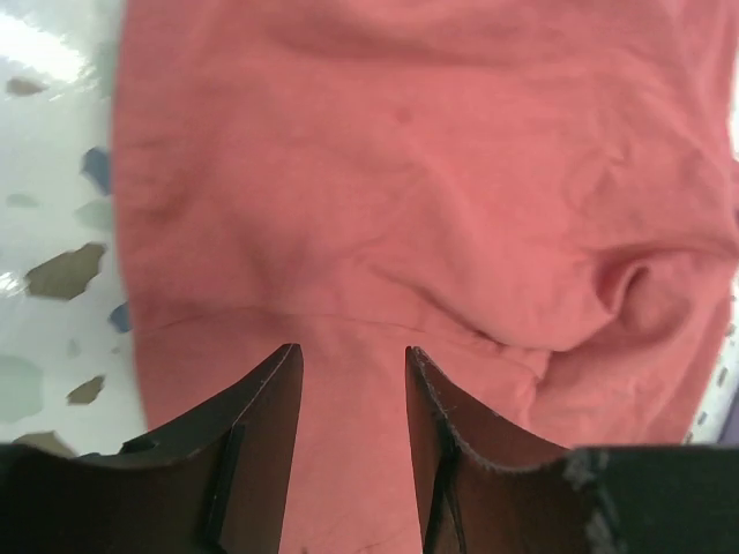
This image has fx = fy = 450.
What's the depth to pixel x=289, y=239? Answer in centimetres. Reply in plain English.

About 18.6 centimeters from the camera.

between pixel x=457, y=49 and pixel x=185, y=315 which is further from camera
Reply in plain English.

Pixel x=457, y=49 sits farther back.

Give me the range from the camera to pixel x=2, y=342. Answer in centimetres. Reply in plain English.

Close to 14.5 centimeters.

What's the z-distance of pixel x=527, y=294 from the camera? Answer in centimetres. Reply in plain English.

About 26.0 centimeters.

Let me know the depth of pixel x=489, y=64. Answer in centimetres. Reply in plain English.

Its depth is about 21.7 centimeters.

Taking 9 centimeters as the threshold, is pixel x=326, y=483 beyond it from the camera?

yes

